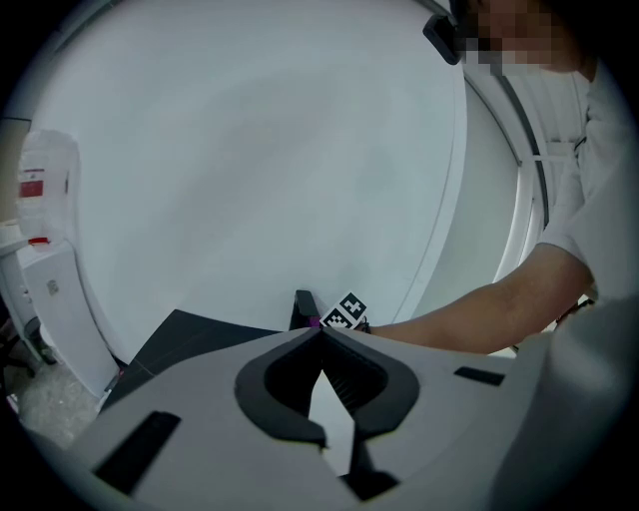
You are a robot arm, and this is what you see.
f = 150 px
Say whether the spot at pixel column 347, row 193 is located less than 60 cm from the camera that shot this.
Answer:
yep
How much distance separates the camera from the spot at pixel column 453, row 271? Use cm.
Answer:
73.7
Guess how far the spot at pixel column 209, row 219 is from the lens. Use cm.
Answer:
32.8
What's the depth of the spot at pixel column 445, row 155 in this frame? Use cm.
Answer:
39.8
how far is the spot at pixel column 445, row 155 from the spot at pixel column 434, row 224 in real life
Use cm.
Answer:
27.0
